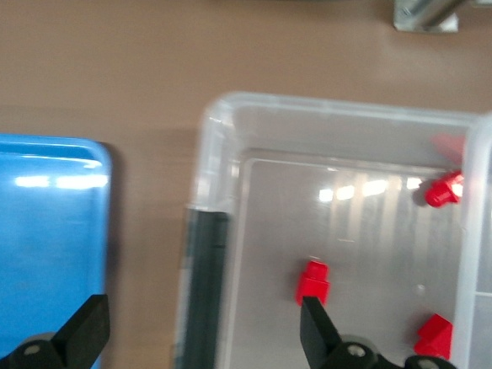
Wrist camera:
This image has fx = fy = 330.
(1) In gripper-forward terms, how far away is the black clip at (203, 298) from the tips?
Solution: 4.2 inches
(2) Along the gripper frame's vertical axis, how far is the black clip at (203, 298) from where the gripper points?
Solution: down: 1.5 inches
